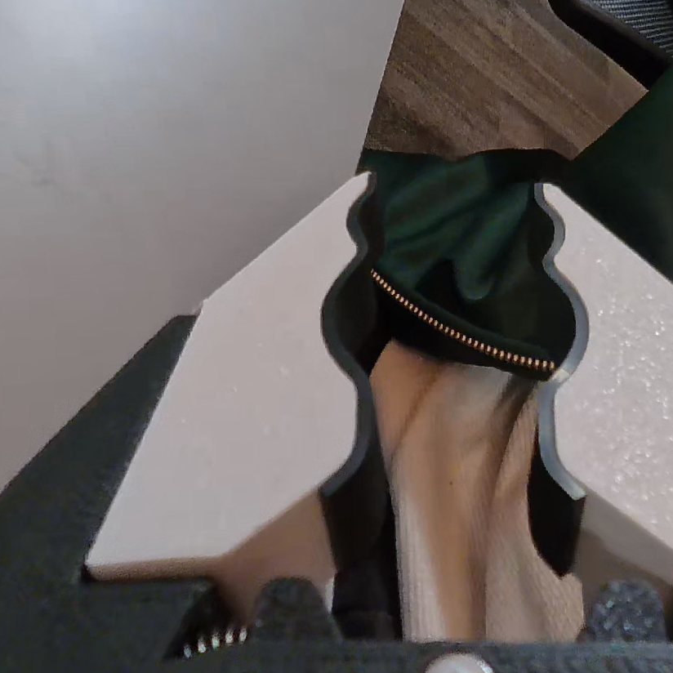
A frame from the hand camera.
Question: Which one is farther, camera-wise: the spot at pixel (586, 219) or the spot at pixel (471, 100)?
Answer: The spot at pixel (471, 100)

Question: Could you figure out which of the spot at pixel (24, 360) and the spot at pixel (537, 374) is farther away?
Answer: The spot at pixel (537, 374)

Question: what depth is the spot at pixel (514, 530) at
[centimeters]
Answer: About 19.9cm

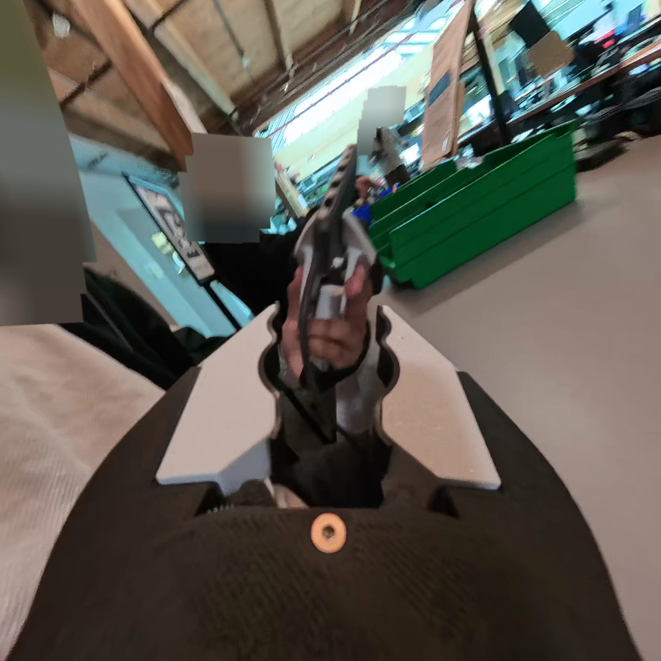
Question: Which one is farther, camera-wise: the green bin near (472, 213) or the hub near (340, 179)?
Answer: The green bin

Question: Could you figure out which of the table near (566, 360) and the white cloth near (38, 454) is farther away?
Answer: The table

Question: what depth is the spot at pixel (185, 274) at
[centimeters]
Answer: About 467.1cm

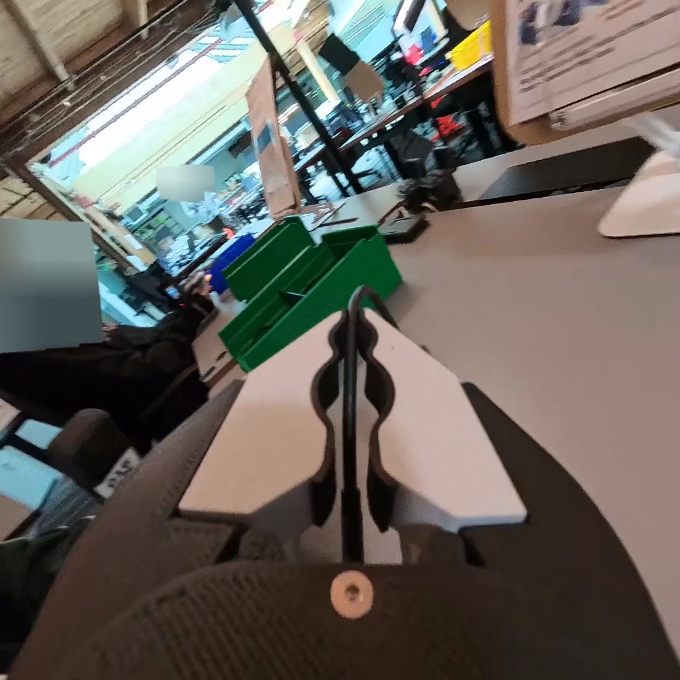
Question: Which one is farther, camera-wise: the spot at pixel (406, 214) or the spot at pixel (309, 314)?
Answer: The spot at pixel (406, 214)

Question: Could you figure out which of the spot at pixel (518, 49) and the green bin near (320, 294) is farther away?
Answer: The green bin near (320, 294)

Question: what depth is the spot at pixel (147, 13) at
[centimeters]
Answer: About 506.4cm

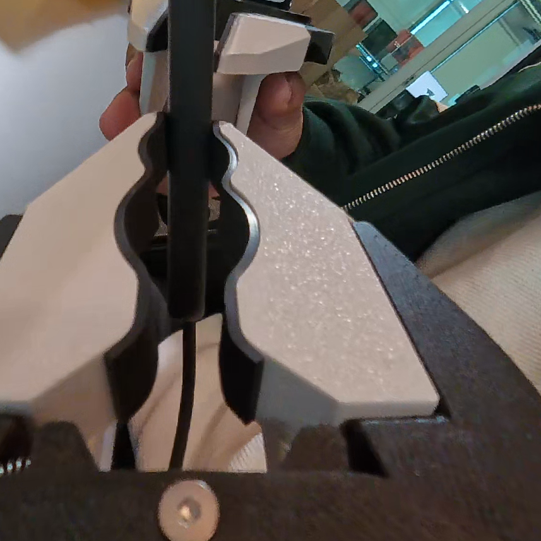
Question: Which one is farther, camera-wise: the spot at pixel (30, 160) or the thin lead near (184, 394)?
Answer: The spot at pixel (30, 160)

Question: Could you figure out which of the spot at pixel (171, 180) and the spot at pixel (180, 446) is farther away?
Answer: The spot at pixel (180, 446)

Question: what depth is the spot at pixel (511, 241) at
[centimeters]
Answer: About 30.8cm

